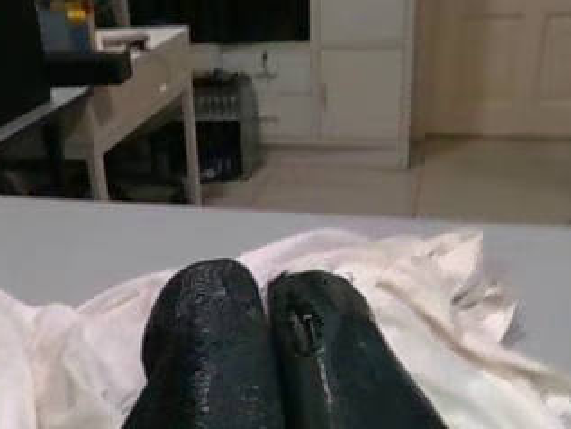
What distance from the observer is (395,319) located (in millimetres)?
461

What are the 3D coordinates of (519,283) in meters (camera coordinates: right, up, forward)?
(0.179, -0.055, 0.584)

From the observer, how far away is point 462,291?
52.2 centimetres

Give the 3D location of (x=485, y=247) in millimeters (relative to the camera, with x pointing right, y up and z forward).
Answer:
(167, -30, 641)

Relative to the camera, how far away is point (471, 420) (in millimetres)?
414

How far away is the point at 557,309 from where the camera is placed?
0.550 m

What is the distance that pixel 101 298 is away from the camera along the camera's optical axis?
0.524 metres

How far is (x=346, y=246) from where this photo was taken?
21.52 inches

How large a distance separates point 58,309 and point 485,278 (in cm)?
31.3

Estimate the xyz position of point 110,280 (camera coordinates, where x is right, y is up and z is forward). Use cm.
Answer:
(-14.8, -5.7, 60.1)

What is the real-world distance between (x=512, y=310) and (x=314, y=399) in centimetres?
48.4

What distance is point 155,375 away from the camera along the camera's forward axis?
0.073 metres

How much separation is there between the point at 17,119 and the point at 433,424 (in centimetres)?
107.8

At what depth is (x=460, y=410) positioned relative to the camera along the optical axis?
0.418 metres

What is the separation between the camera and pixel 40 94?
1.116 meters
